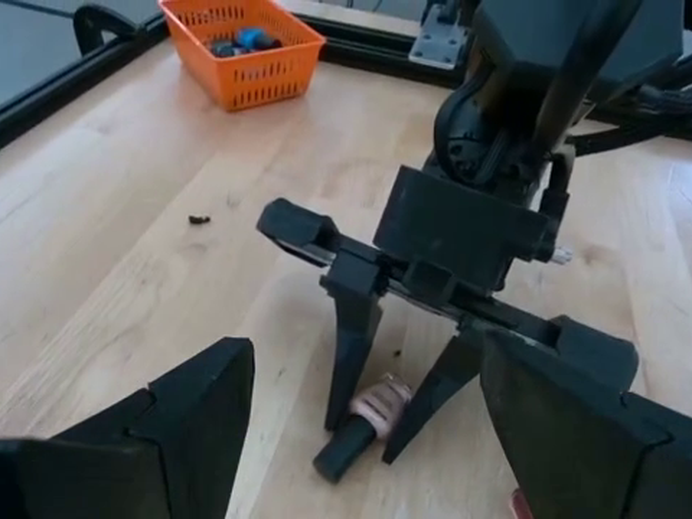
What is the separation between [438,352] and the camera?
27.3 cm

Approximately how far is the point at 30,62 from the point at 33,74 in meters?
0.138

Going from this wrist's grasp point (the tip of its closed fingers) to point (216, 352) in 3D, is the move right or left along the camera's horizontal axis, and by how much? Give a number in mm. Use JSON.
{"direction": "left", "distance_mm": 30}

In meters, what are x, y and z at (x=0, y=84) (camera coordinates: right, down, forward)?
(-1.515, -0.769, 1.958)

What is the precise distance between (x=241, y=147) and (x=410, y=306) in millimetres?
206

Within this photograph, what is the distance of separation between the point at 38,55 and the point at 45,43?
0.439ft

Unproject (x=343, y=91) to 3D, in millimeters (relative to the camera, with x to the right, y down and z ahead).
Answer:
(-3, -173, 483)

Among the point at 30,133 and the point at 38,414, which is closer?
the point at 38,414

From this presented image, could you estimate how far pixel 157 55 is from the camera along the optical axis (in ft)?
1.636

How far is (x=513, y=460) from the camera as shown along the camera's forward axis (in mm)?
92

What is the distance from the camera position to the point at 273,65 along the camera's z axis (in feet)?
1.368

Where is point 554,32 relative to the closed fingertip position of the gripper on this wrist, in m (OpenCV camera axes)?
(0.068, -0.099, 0.056)

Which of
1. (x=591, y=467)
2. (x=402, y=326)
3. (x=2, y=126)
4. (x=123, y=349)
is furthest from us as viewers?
(x=2, y=126)

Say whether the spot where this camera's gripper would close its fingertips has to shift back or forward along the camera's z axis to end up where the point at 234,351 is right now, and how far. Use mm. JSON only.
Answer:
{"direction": "back", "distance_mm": 20}

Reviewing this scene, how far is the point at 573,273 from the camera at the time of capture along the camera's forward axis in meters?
0.332

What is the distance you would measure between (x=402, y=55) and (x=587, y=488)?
51.8 centimetres

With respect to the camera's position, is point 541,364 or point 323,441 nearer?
point 541,364

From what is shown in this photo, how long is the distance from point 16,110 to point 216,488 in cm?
41.3

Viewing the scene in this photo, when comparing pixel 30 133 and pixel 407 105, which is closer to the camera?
pixel 30 133

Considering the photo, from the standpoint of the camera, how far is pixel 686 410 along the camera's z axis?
0.869 ft

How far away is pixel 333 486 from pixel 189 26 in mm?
471

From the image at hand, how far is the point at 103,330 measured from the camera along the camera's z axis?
0.845ft

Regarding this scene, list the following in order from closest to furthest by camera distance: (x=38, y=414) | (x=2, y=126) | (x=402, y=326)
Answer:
(x=38, y=414), (x=402, y=326), (x=2, y=126)

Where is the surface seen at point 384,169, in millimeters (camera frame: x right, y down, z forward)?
(31, -75, 394)

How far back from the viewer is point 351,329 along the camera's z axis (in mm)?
244

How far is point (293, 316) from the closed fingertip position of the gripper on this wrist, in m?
0.174

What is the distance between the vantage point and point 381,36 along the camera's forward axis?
545mm
